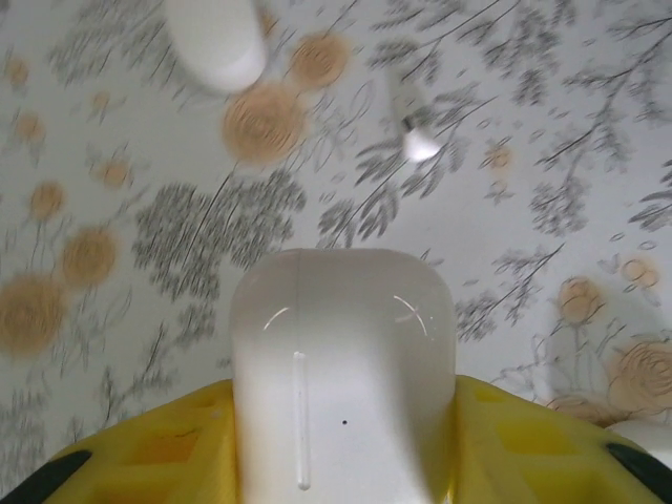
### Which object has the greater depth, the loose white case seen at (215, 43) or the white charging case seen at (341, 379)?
The loose white case

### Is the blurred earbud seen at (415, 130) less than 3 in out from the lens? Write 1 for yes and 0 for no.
0

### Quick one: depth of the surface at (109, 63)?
Roughly 8.4 in

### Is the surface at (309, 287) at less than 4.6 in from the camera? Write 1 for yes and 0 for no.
1

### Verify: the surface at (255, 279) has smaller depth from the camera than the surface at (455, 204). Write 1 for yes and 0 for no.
1

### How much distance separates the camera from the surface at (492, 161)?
Roughly 7.2 in

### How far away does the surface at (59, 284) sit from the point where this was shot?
Roughly 7.8 in

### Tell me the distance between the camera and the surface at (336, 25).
Roughly 8.0 in

